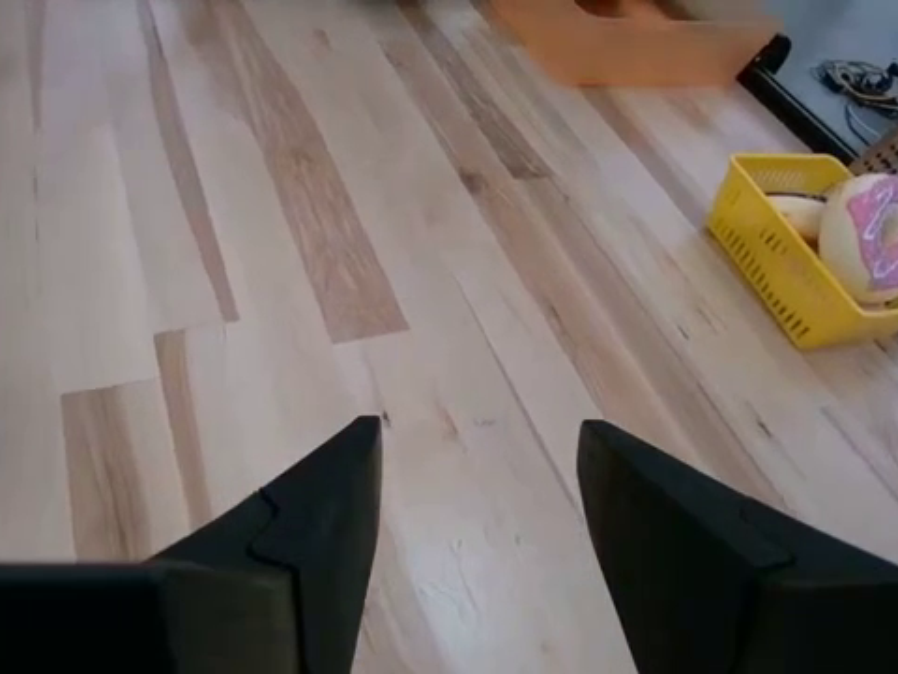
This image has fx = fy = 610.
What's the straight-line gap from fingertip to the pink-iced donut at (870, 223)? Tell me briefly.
approx 385 mm
